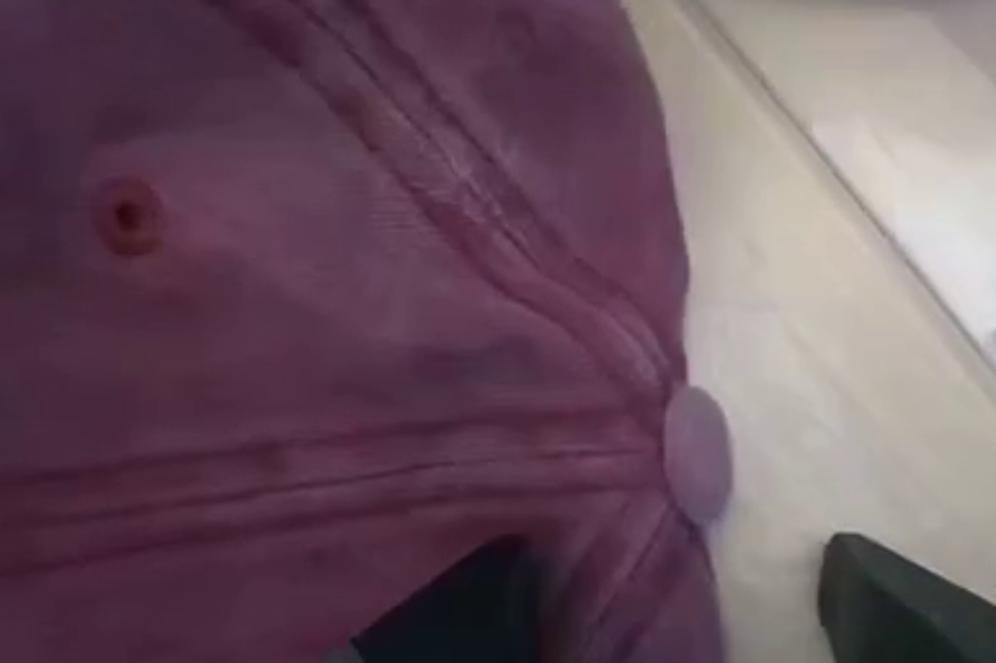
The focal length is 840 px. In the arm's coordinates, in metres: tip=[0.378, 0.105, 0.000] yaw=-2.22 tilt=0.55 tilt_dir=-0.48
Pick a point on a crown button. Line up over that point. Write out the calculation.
Crown button: at (697, 452)
Where the gripper would land: (698, 575)
Gap right in the picture ≈ 0.000 m
Gap up in the picture ≈ 0.016 m
Picture right, in the arm's axes = (cos(yaw), sin(yaw)) = (cos(-2.22), sin(-2.22)) = (-0.605, -0.797)
Picture up, in the arm's axes = (-sin(yaw), cos(yaw)) = (0.797, -0.605)
Move = gap right × picture right + gap up × picture up = 0.000 × (-0.605, -0.797) + 0.016 × (0.797, -0.605) = (0.013, -0.010) m
Goal = tip + move = (0.378, 0.105) + (0.013, -0.010) = (0.391, 0.095) m
Length of the move = √(0.013² + (-0.010)²) = 0.016 m
Lined up to begin with (within 0.02 m)? 0.016 < 0.02, so yes
